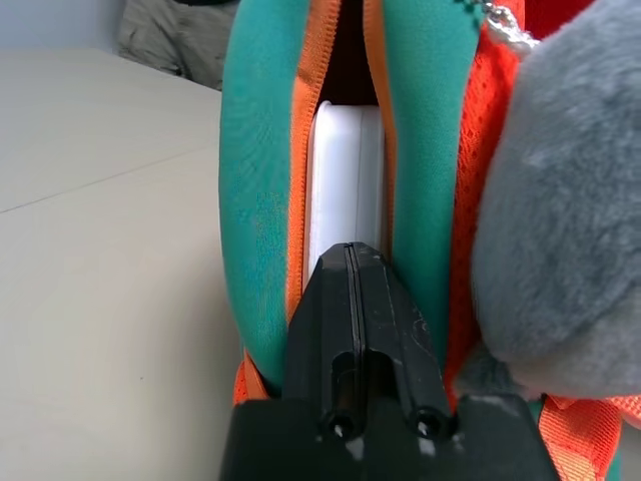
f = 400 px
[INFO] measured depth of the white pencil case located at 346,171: 11.5 cm
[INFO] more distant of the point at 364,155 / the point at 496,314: the point at 364,155
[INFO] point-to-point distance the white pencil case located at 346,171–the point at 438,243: 3.4 cm
